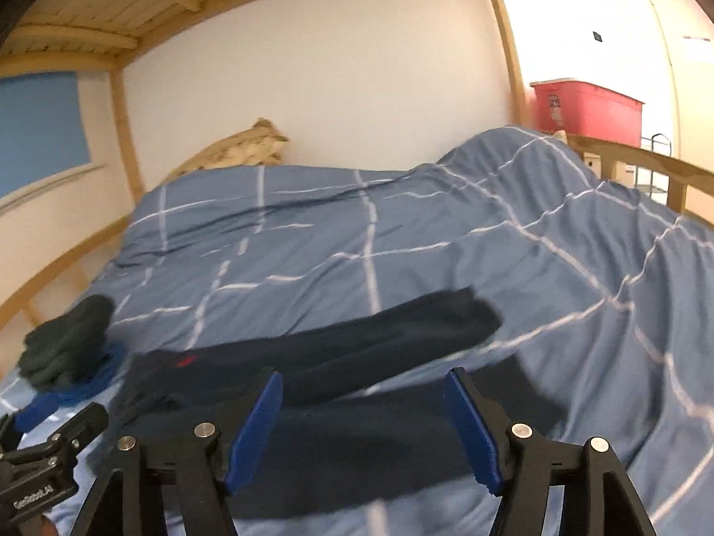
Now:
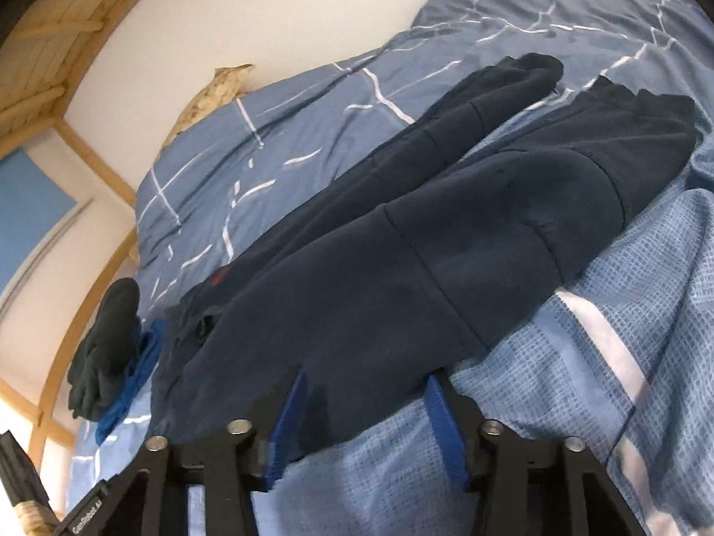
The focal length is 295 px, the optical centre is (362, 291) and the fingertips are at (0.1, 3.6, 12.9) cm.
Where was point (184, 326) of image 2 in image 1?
[148, 389]
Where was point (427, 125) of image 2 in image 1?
[373, 333]
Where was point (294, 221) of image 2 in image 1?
[255, 358]
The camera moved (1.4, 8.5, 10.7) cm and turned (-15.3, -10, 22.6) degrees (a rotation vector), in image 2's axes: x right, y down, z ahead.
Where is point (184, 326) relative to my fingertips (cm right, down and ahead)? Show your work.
Match in image 1: (148, 389)
Lens distortion: too large to triangulate
Estimated depth ≈ 26.1 cm
Right of the camera ≈ -18.3 cm
Down from the camera ≈ 3.6 cm
From the fingertips = (right, down, depth) − fingertips = (-18.3, 3.6, 26.1) − (0.1, 3.6, 12.9) = (-18.4, 0.0, 13.2) cm
Between the fingers? no
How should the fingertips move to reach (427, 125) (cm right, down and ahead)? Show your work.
Match in image 1: (373, 333)
Lens distortion: too large to triangulate
Estimated depth ≈ 18.3 cm
Right of the camera ≈ 4.6 cm
Down from the camera ≈ -11.9 cm
From the fingertips = (right, down, depth) − fingertips = (4.6, -11.9, 18.3) − (0.1, 3.6, 12.9) = (4.5, -15.5, 5.4) cm
Between the fingers? no
